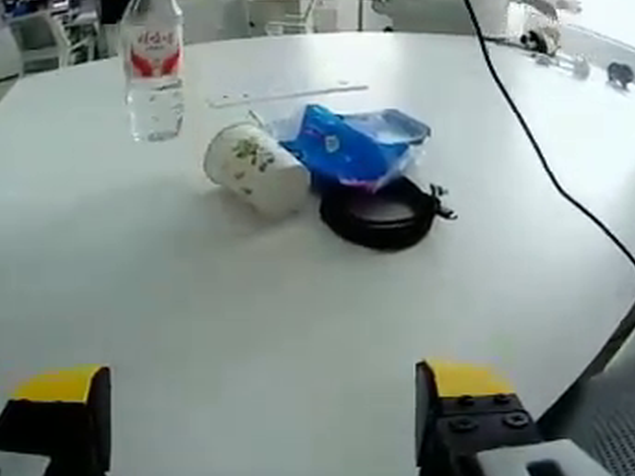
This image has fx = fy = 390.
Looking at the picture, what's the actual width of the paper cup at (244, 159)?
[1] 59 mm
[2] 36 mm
1
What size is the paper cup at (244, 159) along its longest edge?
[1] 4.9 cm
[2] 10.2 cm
2
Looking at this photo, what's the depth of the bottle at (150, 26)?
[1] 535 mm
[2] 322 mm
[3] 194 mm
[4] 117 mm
2
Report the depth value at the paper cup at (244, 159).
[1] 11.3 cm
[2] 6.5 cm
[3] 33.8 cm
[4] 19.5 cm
3
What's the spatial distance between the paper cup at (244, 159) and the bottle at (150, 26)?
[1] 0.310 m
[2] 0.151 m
2
